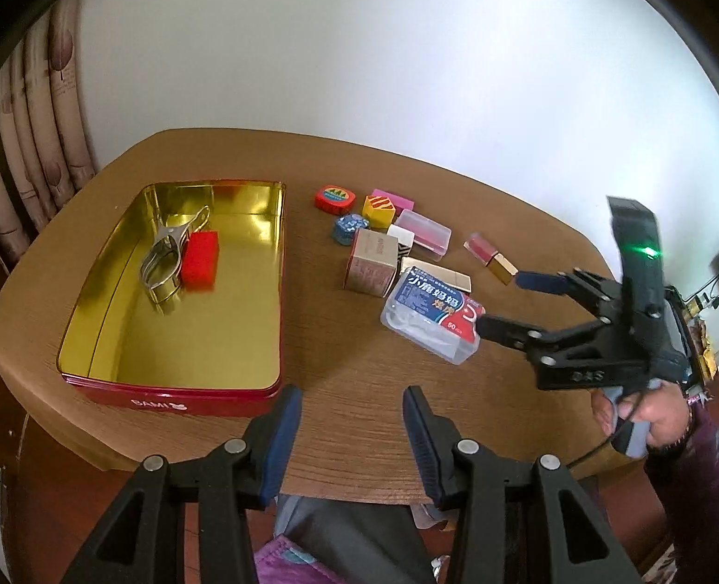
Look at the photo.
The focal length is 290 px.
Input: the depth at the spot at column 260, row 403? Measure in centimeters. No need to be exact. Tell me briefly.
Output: 17 centimetres.
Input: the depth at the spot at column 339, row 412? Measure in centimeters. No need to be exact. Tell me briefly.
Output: 22 centimetres.
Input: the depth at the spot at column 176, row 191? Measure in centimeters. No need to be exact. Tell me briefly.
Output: 28 centimetres.
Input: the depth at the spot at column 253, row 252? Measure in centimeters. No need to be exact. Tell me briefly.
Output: 30 centimetres.
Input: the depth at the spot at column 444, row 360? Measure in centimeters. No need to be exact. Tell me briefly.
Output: 27 centimetres.
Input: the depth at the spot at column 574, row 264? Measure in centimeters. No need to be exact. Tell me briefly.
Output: 47 centimetres.
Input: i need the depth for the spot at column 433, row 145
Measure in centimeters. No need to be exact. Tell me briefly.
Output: Looks like 56 centimetres.
